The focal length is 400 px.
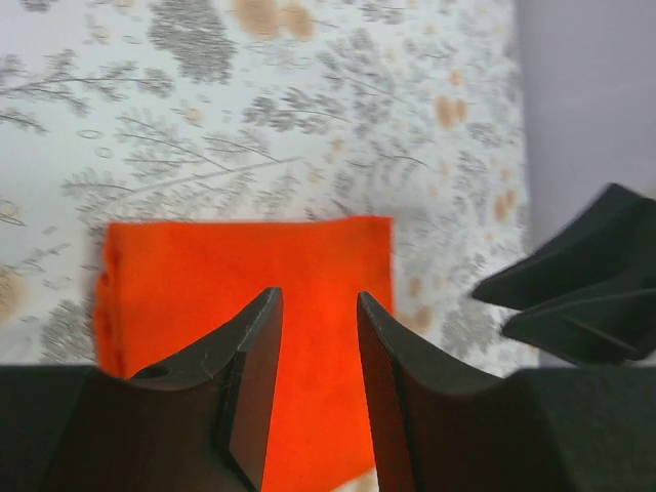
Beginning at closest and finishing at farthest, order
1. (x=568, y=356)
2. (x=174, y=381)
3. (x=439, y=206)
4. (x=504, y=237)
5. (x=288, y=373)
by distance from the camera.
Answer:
(x=174, y=381) → (x=568, y=356) → (x=288, y=373) → (x=439, y=206) → (x=504, y=237)

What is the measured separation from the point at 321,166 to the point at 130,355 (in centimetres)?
20.3

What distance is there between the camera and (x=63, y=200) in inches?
8.15

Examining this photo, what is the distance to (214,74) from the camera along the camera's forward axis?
10.51 inches

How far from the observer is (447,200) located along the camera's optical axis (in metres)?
0.472

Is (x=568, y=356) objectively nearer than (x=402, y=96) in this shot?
Yes

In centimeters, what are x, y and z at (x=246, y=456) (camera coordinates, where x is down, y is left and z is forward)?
(4.7, 1.7, 9.0)

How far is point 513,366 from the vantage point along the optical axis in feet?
1.972

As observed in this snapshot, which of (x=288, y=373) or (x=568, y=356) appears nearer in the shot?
(x=568, y=356)

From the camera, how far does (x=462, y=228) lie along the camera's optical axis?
1.627 feet

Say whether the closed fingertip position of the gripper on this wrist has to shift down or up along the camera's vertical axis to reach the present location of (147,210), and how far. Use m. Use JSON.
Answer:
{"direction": "up", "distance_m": 0.041}

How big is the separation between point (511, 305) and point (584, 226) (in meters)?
0.068

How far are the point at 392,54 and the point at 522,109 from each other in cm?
35.7

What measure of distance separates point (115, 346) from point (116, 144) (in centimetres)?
11.2

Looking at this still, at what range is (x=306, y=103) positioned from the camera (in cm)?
32.3

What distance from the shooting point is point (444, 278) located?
46.5 cm

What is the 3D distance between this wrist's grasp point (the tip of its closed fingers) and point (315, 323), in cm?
14.6

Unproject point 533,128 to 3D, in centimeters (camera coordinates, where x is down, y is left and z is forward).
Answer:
(-19.9, -35.0, 65.4)

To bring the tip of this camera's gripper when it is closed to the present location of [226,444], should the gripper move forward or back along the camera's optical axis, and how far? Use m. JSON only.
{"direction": "back", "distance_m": 0.078}

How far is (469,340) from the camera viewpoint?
50.8 cm

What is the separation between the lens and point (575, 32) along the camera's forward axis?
1.957 feet

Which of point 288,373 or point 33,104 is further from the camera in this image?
point 288,373

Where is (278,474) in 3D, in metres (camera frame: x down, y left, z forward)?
(0.147, 0.027, 0.261)

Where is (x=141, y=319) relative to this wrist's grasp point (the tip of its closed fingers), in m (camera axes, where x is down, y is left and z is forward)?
(0.018, 0.090, 0.055)

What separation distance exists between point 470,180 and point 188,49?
0.380 metres

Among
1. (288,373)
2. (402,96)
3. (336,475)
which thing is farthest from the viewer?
(402,96)

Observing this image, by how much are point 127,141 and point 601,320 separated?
291 millimetres
